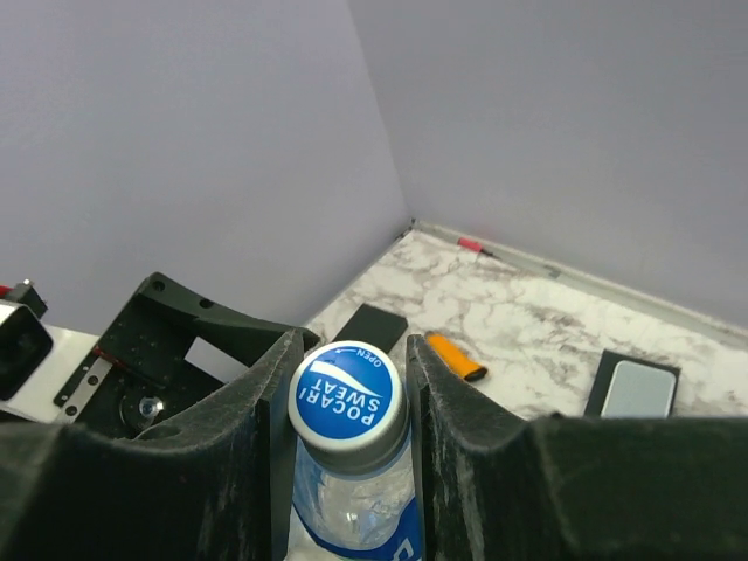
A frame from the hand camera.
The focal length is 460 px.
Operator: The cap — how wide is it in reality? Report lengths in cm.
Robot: about 2.8 cm
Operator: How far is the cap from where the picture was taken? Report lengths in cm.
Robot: about 11.3 cm
